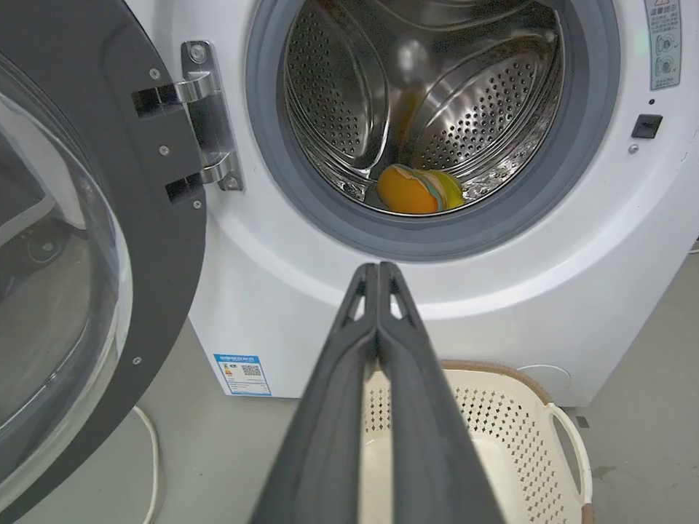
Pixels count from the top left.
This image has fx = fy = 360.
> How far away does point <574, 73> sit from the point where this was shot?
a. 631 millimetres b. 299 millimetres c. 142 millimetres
b
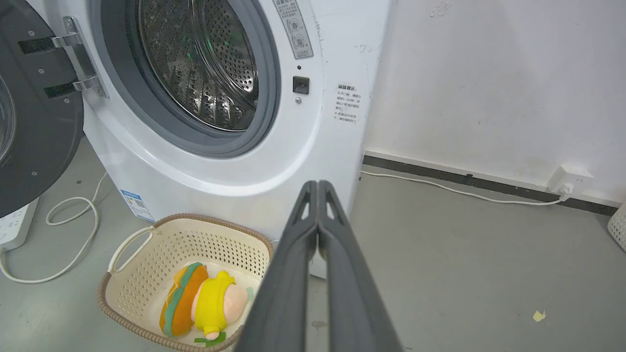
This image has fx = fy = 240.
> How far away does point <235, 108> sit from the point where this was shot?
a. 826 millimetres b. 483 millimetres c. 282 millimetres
b
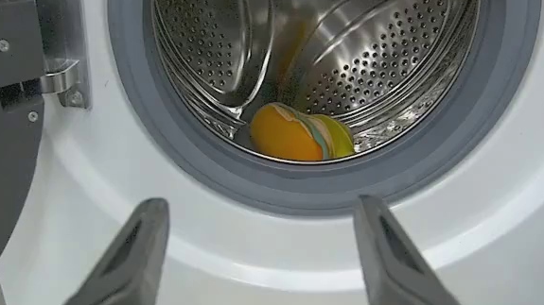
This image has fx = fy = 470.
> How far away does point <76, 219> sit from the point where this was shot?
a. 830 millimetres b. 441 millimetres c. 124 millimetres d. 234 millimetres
b
